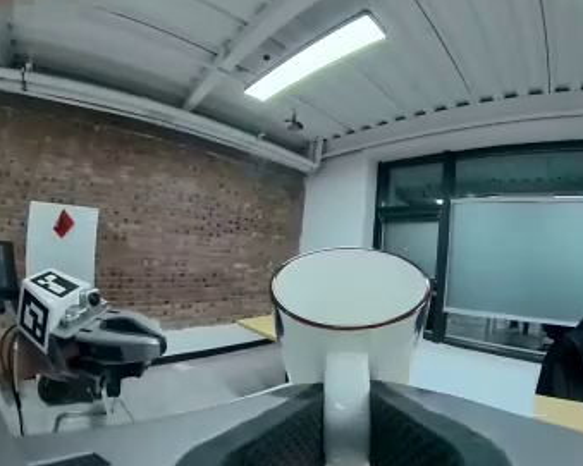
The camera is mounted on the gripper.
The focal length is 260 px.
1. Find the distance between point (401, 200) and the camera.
318.2 cm
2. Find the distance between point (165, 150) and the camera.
284.9 cm
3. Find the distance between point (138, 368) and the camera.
29.3 cm
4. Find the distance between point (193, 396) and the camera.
205.6 cm
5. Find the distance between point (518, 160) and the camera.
210.3 cm
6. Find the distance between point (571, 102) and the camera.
139.1 cm
